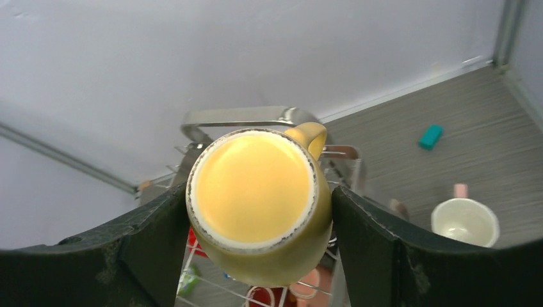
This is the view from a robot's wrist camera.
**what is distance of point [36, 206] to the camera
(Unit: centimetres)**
Point [36, 206] sits about 76.9 centimetres away.

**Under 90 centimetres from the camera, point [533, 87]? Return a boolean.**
True

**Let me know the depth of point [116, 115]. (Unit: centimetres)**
Point [116, 115] sits about 74.6 centimetres away.

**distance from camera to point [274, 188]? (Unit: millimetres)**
The depth is 116 millimetres.

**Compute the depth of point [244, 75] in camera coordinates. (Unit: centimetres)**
I'd say 66.4 centimetres.

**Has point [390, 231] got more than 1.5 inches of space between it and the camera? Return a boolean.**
True

